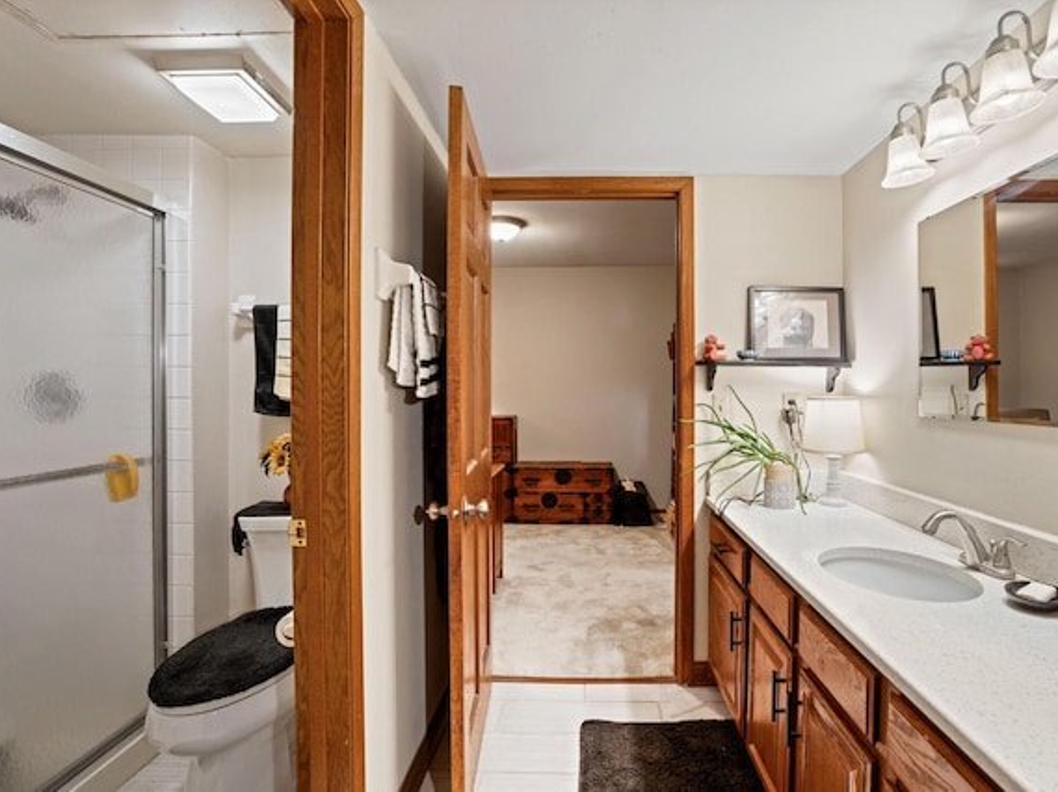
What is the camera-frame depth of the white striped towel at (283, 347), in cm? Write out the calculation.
Edge pixels: (285, 304), (282, 400)
Actual size parallel to the image plane ≈ 35.0 cm
Size in pixels = √((285 - 282)² + (400 - 304)²) = 96 px
Focal length ≈ 520 px
Distance = focal length · actual size / size in pixels = 520 · 35.0 / 96 = 189.6 cm
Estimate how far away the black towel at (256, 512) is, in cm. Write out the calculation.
Edge pixels: (233, 551), (288, 503)
Actual size parallel to the image plane ≈ 29.3 cm
Size in pixels = √((288 - 233)² + (551 - 503)²) = 73 px
Distance = focal length · actual size / size in pixels = 520 · 29.3 / 73 = 208.7 cm
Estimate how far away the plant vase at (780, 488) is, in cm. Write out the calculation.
Edge pixels: (780, 462), (780, 509)
Actual size parallel to the image plane ≈ 18.0 cm
Size in pixels = 509 - 462 = 47 px
Distance = focal length · actual size / size in pixels = 520 · 18.0 / 47 = 199.1 cm
